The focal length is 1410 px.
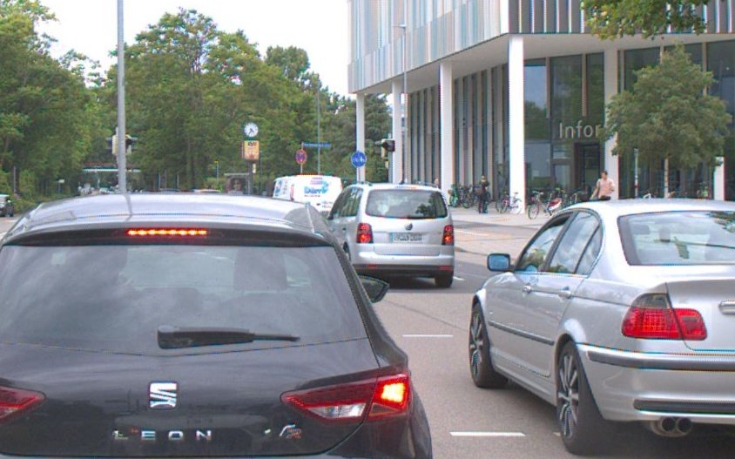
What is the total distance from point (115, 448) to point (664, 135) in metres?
48.1

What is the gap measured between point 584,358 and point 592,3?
734 inches

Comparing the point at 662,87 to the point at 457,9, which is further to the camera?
the point at 457,9

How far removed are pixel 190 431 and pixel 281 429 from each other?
26 cm

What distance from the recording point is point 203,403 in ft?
13.2

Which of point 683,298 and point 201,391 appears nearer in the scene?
point 201,391

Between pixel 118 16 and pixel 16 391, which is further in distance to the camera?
pixel 118 16

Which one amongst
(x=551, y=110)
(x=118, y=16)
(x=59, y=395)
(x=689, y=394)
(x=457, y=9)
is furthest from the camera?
(x=551, y=110)

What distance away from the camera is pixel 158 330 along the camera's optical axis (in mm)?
4098

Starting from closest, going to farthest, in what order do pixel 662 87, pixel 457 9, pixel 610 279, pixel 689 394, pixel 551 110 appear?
pixel 689 394
pixel 610 279
pixel 662 87
pixel 457 9
pixel 551 110

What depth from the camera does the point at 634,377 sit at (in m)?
7.22

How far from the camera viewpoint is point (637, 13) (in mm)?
22310

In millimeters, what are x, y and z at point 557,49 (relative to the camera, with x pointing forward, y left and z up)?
(75472, -10030, 9103)

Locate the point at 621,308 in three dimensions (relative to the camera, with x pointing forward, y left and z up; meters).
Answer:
(7.60, -1.34, -0.40)

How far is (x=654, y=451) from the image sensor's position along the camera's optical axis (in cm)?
733

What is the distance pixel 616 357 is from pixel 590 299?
0.65 metres

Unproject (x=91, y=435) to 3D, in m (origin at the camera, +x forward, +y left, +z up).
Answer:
(4.01, 0.79, -0.56)

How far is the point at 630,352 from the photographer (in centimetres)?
737

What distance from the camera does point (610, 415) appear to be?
783 centimetres

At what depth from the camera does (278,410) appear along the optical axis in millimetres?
4090

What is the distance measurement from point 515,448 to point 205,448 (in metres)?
4.68

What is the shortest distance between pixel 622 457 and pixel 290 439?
367cm

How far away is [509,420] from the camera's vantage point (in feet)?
30.7
